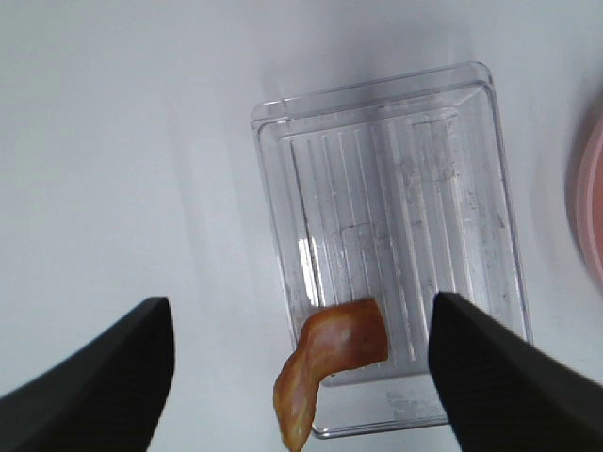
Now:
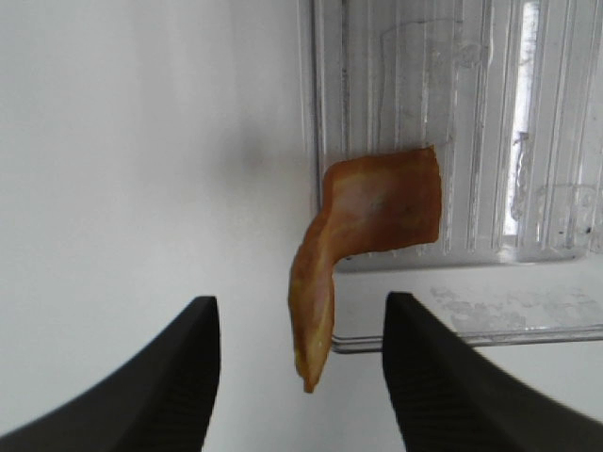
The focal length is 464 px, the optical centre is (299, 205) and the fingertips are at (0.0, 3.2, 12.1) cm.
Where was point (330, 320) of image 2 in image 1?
[308, 416]
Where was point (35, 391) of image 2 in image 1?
out of view
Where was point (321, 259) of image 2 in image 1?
[296, 379]
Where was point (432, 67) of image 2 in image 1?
[364, 250]
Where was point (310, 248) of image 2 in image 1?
[284, 374]
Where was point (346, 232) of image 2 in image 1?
[326, 357]
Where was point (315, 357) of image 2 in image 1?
[295, 438]
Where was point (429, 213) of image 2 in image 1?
[378, 341]
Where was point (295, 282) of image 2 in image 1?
[276, 395]
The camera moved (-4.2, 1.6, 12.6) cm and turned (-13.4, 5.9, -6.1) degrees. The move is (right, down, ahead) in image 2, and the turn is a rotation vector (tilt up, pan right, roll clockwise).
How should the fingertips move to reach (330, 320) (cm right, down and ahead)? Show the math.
In image 1: (308, 416)
Lens distortion: small
With the camera's turn undone = (308, 416) rotated by (13.4, -5.9, 6.1) degrees = (246, 294)
Disparity in x = 246 - 330 = -84 px
Pixels from centre = 246 - 299 = -53 px
Depth = (focal length * move right - pixels from centre * move ahead) / disparity = (464 * (-4.2) - (-53) * 12.6) / (-84) = (-1948.8 - (-667.8)) / (-84) = -1281 / (-84) = 15.2 cm
Right of the camera = (x - centre x) * depth / focal length = (330 - 299) * 15.2 / 464 = 1.0 cm
Down from the camera = (y - centre y) * depth / focal length = (320 - 205) * 15.2 / 464 = 3.8 cm
From the fingertips = (right, down, depth) - fingertips = (1.0, 3.8, 15.2) - (0.0, 3.2, 12.1) = (1.0, 0.6, 3.1) cm
Is that point where the fingertips would close? no
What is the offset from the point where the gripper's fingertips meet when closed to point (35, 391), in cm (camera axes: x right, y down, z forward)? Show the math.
In image 1: out of view, so can't triangulate
Estimated depth ~ 22.2 cm
Right of the camera ~ -12.5 cm
Down from the camera ~ 8.8 cm
From the fingertips = (right, down, depth) - fingertips = (-12.5, 8.8, 22.2) - (0.0, 3.2, 12.1) = (-12.5, 5.6, 10.1) cm
Is that point where the fingertips would close? no
